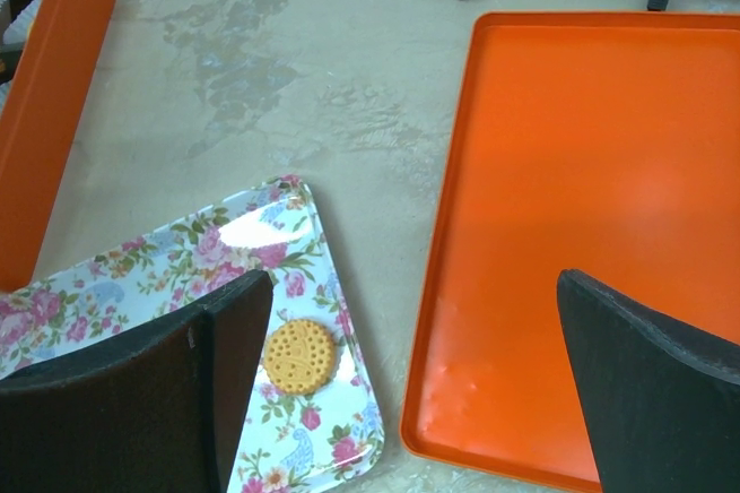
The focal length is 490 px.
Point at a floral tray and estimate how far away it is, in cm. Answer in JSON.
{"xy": [311, 444], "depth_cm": 30.7}
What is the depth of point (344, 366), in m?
0.319
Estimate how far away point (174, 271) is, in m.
0.369
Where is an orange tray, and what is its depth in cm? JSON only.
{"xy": [610, 170], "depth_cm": 33.0}
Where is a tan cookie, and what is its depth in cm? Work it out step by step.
Position in the image: (301, 346)
Opposite edges: (299, 320), (299, 394)
Apparent size = 394 − 320 = 74 px
Real size ≈ 4.6 cm
Distance from the camera = focal length × real size / apparent size = 490 × 4.6 / 74 = 30.5 cm
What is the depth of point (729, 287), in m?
0.292
